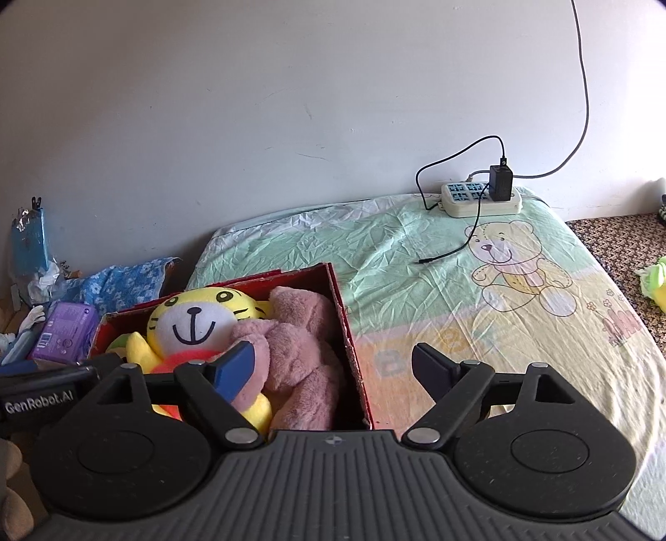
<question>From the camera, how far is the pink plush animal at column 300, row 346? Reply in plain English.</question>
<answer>From the viewpoint of this photo, the pink plush animal at column 300, row 346 is 221 mm away.</answer>
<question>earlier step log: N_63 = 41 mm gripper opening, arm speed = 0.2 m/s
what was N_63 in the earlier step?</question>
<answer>N_63 was a 41 mm gripper opening.</answer>
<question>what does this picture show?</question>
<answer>A gripper's view of a box of stuffed toys beside a printed sheet with a power strip on it, up against a plain wall.</answer>
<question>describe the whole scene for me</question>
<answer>A black gripper is in the foreground, facing a red box with plush toys in it and a pale green and cream sheet with a cartoon print. A white power strip with a black adapter and cables sits on the sheet by a plain wall. Assorted items, including a purple package and a blue patterned cloth, are piled at the left.</answer>
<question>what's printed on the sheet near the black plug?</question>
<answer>There's a cartoon teddy bear printed on it.</answer>
